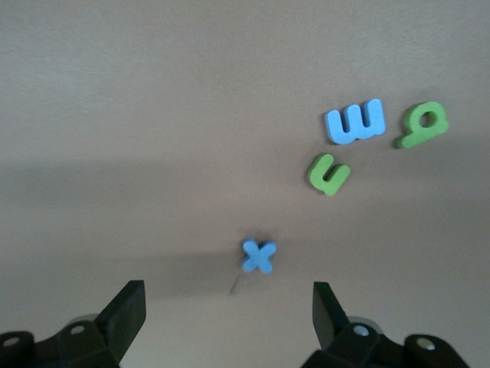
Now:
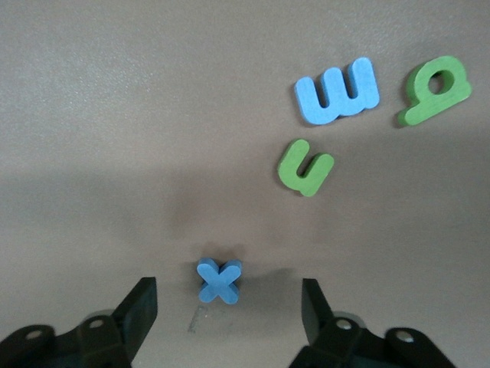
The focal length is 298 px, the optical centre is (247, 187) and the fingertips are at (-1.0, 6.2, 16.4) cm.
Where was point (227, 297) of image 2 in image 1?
[264, 268]
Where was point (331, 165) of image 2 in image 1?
[347, 173]
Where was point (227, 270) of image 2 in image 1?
[265, 247]
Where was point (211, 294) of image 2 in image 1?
[252, 266]
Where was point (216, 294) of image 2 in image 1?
[255, 265]
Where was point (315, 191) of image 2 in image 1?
[335, 191]
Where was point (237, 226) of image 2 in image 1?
[274, 215]
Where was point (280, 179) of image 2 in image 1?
[310, 181]
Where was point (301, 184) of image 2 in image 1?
[325, 186]
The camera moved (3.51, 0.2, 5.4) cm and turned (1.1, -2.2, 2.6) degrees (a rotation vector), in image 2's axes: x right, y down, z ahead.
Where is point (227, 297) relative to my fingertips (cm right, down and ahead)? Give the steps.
Same point in image 1: (264, 268)
Lens distortion: small
Without the rotation = (264, 268) rotated by (-1.1, 2.2, -2.6) degrees = (279, 273)
Disparity in x = 279 - 227 = 52 px
Pixels from centre = 279 - 247 = 32 px
Depth = (focal length * move right - pixels from centre * move ahead) / disparity = (298 * 3.51 - 32 * 5.4) / 52 = (1045.98 - 172.8) / 52 = 873.18 / 52 = 16.8 cm
Right of the camera = (x - centre x) * depth / focal length = (227 - 247) * 16.8 / 298 = -1.1 cm
Down from the camera = (y - centre y) * depth / focal length = (297 - 187) * 16.8 / 298 = 6.2 cm
Offset = (right, down, depth) - fingertips = (-1.1, 6.2, 16.8) - (-1.0, 6.2, 16.4) = (-0.1, 0.0, 0.4) cm
Would closing now pinch that exact spot? yes
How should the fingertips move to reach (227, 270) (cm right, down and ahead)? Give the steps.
Same point in image 1: (265, 247)
Lens distortion: small
Without the rotation = (265, 247) rotated by (-1.1, 2.2, -2.6) degrees = (279, 252)
Disparity in x = 279 - 227 = 52 px
Pixels from centre = 279 - 247 = 32 px
Depth = (focal length * move right - pixels from centre * move ahead) / disparity = (298 * 3.51 - 32 * 5.4) / 52 = (1045.98 - 172.8) / 52 = 873.18 / 52 = 16.8 cm
Right of the camera = (x - centre x) * depth / focal length = (227 - 247) * 16.8 / 298 = -1.1 cm
Down from the camera = (y - centre y) * depth / focal length = (270 - 187) * 16.8 / 298 = 4.7 cm
Offset = (right, down, depth) - fingertips = (-1.1, 4.7, 16.8) - (-1.0, 6.2, 16.4) = (-0.1, -1.5, 0.4) cm
Would closing now pinch that exact spot? maybe
